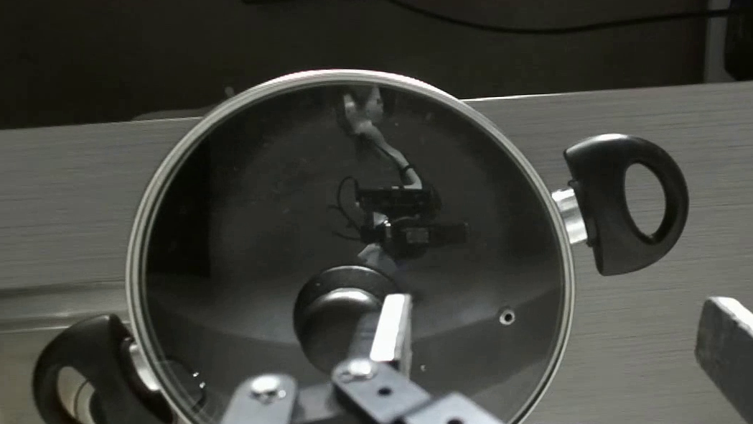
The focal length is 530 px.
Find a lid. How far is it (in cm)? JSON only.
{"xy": [342, 170], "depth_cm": 37.7}
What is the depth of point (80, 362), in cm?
30.3
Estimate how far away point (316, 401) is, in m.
0.11
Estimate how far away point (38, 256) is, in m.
0.39
